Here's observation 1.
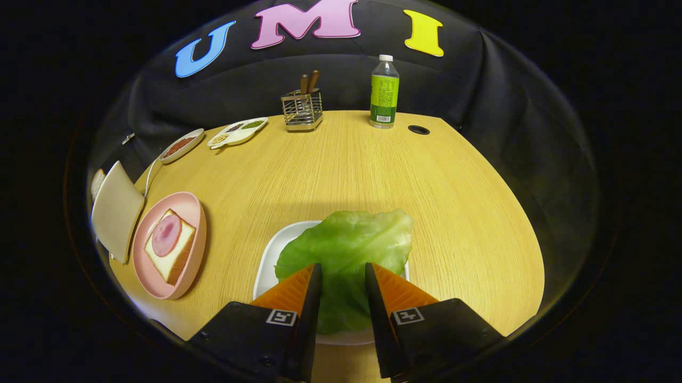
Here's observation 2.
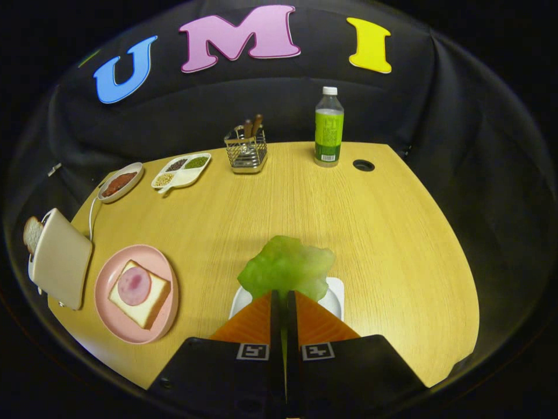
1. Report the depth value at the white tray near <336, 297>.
203 mm
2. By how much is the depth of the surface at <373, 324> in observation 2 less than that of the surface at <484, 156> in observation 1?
392 mm
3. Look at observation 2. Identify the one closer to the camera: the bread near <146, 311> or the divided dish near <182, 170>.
The bread
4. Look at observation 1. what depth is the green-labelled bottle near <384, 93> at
307 mm
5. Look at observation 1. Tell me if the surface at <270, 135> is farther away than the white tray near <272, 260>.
Yes
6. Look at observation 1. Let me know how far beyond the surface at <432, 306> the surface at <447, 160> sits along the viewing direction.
229 mm
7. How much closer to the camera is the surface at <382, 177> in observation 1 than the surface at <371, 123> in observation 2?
327 mm
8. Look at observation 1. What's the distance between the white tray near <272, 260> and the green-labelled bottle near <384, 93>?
397 mm
